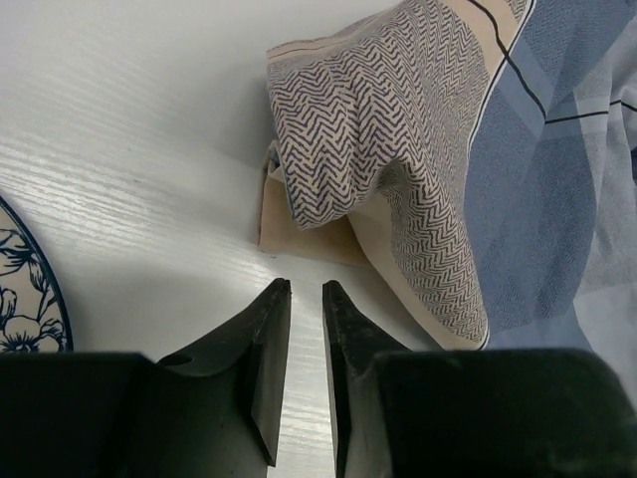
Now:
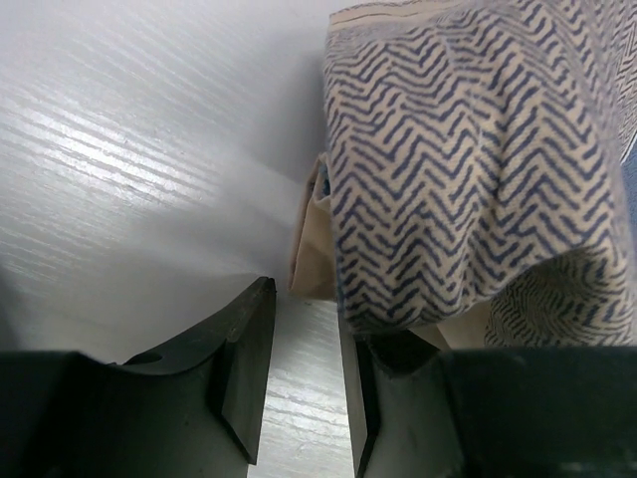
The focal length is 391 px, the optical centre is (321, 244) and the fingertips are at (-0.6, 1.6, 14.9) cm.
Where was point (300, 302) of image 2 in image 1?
[266, 256]
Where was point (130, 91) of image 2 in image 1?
[127, 112]
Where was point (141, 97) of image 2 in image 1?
[136, 116]
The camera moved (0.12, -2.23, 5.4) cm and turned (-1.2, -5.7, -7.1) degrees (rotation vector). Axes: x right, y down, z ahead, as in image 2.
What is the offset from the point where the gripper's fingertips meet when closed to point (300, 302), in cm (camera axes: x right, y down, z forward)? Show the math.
Match in image 1: (266, 256)
Lens distortion: small
Without the rotation = (266, 256) rotated by (1.2, 5.7, 7.1) degrees = (305, 243)
Disparity in y = 243 - 302 = -59 px
Pixels from centre = 243 - 244 = -1 px
Depth = (focal length * move down - pixels from centre * move ahead) / disparity = (391 * (-2.23) - (-1) * 5.4) / (-59) = (-871.93 - (-5.4)) / (-59) = -866.53 / (-59) = 14.7 cm
Right of the camera = (x - centre x) * depth / focal length = (300 - 321) * 14.7 / 391 = -0.8 cm
Down from the camera = (y - centre y) * depth / focal length = (302 - 244) * 14.7 / 391 = 2.2 cm
Offset = (right, down, depth) - fingertips = (-0.8, 2.2, 14.7) - (-0.6, 1.6, 14.9) = (-0.2, 0.6, -0.2) cm
Would closing now pinch that exact spot? yes
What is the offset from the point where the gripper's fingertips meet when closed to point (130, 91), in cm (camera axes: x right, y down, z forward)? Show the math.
Match in image 1: (127, 112)
Lens distortion: small
Without the rotation = (127, 112) rotated by (1.2, 5.7, 7.1) degrees = (189, 88)
Disparity in x = 189 - 130 = 59 px
Pixels from centre = 189 - 321 = -132 px
Depth = (focal length * move right - pixels from centre * move ahead) / disparity = (391 * 0.12 - (-132) * 5.4) / 59 = (46.92 - (-712.8)) / 59 = 759.72 / 59 = 12.9 cm
Right of the camera = (x - centre x) * depth / focal length = (130 - 321) * 12.9 / 391 = -6.3 cm
Down from the camera = (y - centre y) * depth / focal length = (91 - 244) * 12.9 / 391 = -5.0 cm
Offset = (right, down, depth) - fingertips = (-6.3, -5.0, 12.9) - (-0.6, 1.6, 14.9) = (-5.7, -6.6, -2.0) cm
Would closing now pinch that exact spot? no
